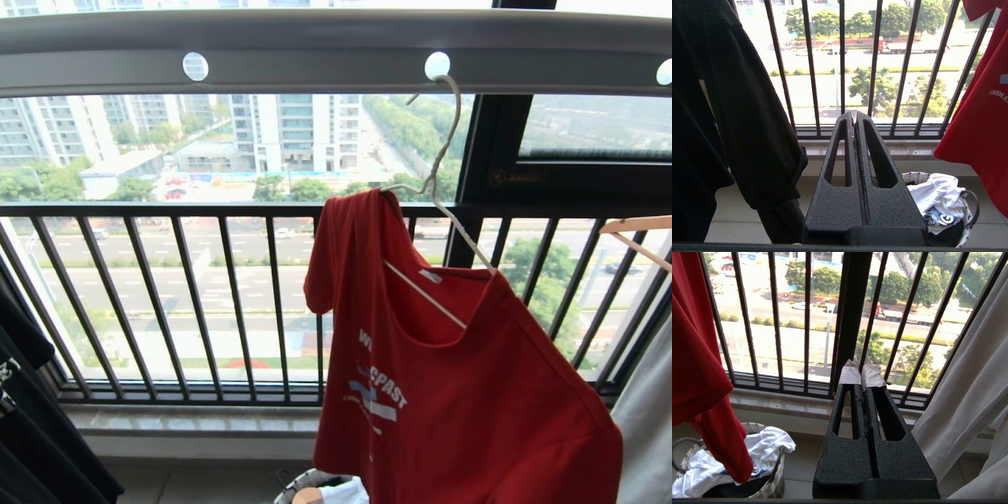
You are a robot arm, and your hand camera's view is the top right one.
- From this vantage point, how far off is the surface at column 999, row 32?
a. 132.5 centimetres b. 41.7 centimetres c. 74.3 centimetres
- b. 41.7 centimetres
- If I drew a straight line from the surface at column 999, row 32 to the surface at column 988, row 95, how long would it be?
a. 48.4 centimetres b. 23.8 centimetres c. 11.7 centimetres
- c. 11.7 centimetres
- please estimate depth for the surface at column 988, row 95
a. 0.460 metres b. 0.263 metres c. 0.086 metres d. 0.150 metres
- a. 0.460 metres
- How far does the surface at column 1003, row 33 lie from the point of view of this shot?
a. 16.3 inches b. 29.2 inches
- a. 16.3 inches
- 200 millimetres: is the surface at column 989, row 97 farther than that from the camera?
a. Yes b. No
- a. Yes
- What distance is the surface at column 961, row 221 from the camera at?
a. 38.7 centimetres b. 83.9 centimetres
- b. 83.9 centimetres
